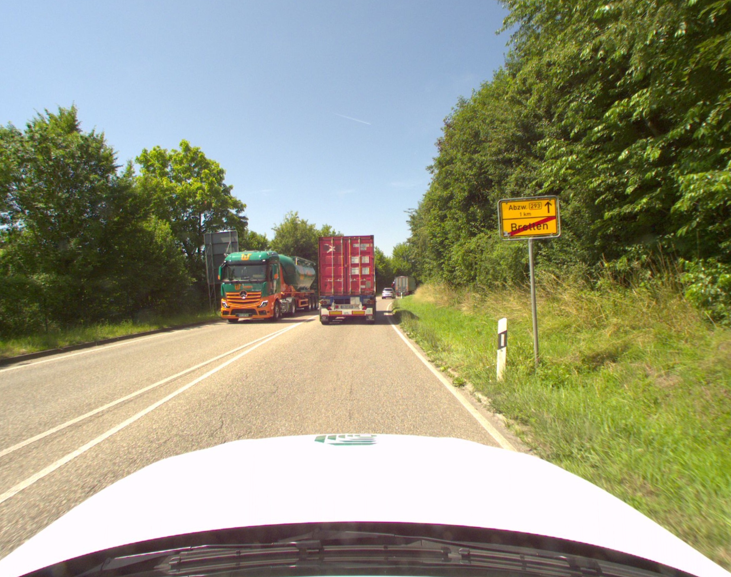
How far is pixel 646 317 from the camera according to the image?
744 cm

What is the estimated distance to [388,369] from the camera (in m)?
7.15

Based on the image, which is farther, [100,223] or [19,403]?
[100,223]

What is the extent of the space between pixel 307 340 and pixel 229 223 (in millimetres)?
19929

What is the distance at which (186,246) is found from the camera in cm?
2976

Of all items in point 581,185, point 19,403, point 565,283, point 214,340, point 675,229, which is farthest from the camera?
point 214,340

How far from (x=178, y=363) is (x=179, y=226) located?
71.1 feet

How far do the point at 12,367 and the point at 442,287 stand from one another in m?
20.8

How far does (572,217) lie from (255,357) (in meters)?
9.12

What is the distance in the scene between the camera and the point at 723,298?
6.59m

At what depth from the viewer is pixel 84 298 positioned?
628 inches

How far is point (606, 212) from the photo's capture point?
7754 millimetres

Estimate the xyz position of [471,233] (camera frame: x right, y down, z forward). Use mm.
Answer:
(4745, -2468, 17773)

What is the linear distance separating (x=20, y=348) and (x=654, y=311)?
13436mm

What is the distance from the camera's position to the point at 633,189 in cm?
864

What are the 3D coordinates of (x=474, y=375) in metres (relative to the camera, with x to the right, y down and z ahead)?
(1.66, 1.34, 6.08)

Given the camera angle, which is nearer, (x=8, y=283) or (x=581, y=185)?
(x=581, y=185)

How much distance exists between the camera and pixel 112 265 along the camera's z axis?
17097 mm

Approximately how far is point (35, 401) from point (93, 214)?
1584 centimetres

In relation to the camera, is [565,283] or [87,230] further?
[87,230]

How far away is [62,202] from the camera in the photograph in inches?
577

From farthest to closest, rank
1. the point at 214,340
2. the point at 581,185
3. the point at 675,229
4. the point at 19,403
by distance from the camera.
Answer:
the point at 214,340, the point at 581,185, the point at 675,229, the point at 19,403

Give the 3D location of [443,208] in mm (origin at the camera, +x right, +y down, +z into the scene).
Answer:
(4470, -4661, 22912)
